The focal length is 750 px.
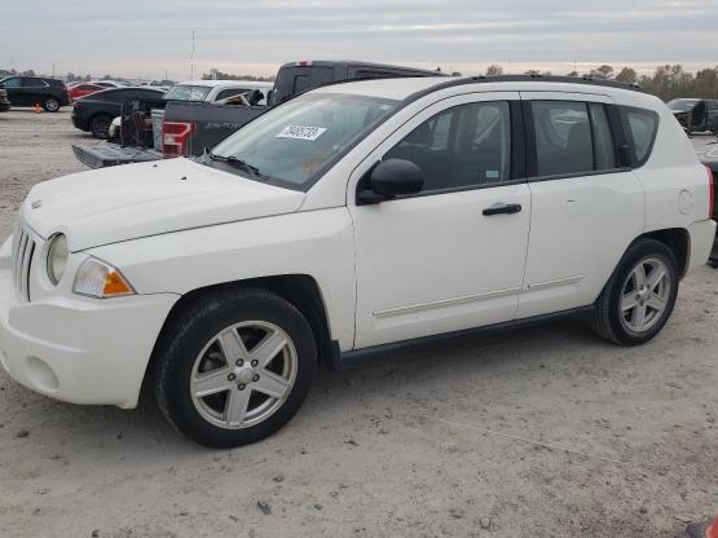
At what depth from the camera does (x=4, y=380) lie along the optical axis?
4243mm

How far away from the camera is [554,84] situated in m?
4.66

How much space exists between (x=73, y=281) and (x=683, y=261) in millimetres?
4161

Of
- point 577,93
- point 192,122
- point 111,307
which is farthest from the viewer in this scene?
point 192,122

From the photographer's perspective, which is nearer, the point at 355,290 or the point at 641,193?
the point at 355,290

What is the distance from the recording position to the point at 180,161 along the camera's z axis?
4.76m

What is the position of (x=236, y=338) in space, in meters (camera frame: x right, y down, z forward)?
(-0.57, 0.32, 3.50)

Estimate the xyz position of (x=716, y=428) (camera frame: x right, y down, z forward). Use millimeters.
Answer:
(1938, 867, 4055)

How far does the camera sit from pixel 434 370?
15.4 feet

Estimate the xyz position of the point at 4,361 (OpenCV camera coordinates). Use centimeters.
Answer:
(-169, 44, 358)

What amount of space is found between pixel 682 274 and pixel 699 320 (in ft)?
2.30

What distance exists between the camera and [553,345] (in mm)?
5221

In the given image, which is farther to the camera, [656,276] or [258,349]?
[656,276]

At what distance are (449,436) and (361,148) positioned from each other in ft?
5.09

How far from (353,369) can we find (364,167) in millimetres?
1447

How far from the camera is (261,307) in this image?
3.51 metres

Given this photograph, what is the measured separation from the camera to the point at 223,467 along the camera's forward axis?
3.48 meters

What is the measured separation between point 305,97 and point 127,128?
7.98 meters

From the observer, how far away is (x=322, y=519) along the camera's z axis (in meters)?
3.11

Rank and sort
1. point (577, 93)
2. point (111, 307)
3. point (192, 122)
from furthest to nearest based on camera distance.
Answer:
point (192, 122) → point (577, 93) → point (111, 307)

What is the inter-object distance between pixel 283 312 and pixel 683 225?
10.2 ft

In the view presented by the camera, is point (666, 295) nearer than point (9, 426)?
No

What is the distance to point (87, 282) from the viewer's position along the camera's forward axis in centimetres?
322
